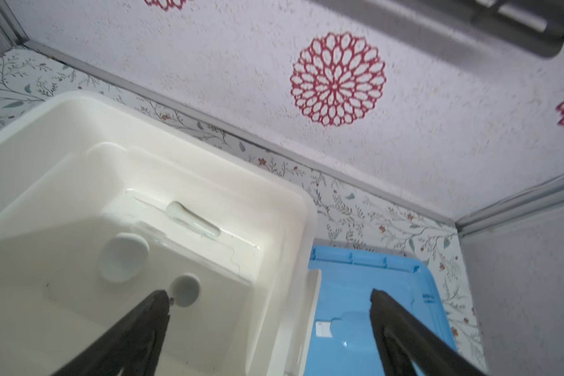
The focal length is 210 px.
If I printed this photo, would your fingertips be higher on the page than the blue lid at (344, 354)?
yes
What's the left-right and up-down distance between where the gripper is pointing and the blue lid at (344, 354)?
right by 11.8 cm; down by 28.4 cm
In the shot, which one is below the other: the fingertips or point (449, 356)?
point (449, 356)
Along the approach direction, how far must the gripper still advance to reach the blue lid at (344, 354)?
approximately 11.6 cm
